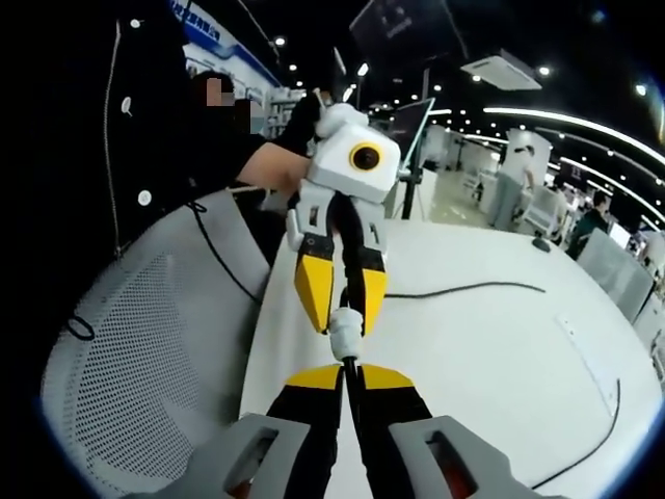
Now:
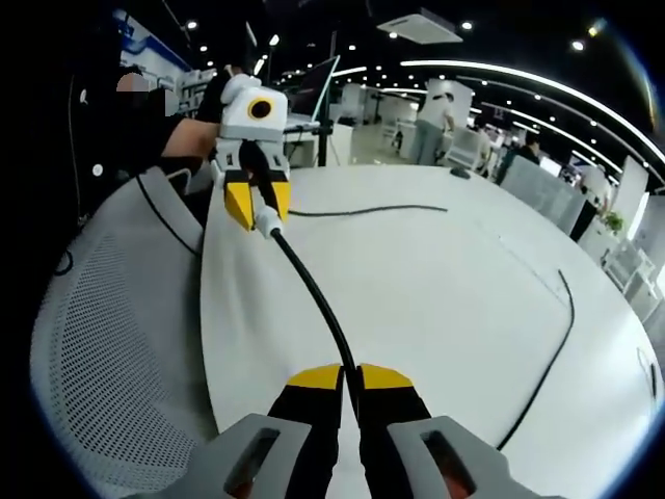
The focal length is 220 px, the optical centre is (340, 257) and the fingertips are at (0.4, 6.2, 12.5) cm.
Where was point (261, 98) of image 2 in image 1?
[367, 143]
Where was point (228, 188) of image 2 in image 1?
[302, 263]
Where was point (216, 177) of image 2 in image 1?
[291, 234]
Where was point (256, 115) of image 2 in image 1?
[358, 165]
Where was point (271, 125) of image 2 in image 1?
[374, 181]
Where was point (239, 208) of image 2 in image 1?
[312, 298]
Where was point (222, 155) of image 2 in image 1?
[306, 206]
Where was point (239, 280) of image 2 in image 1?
[296, 348]
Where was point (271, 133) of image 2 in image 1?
[372, 191]
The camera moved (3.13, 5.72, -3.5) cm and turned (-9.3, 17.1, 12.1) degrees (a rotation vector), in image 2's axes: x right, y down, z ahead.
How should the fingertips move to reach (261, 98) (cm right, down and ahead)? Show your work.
Match in image 1: (367, 143)
Lens distortion: too large to triangulate
Depth by eye ≈ 18.9 cm
Right of the camera ≈ -8.9 cm
Down from the camera ≈ -18.0 cm
From the fingertips = (right, down, depth) − fingertips = (-8.9, -18.0, 18.9) − (0.4, 6.2, 12.5) = (-9.3, -24.2, 6.4) cm
Is that point where the fingertips would close? no
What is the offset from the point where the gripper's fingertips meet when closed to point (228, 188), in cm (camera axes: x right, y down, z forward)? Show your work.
Match in image 1: (302, 263)
Lens distortion: too large to triangulate
Depth by eye ≈ 18.2 cm
Right of the camera ≈ -10.6 cm
Down from the camera ≈ -6.5 cm
From the fingertips = (right, down, depth) − fingertips = (-10.6, -6.5, 18.2) − (0.4, 6.2, 12.5) = (-11.0, -12.7, 5.7) cm
Is that point where the fingertips would close? no
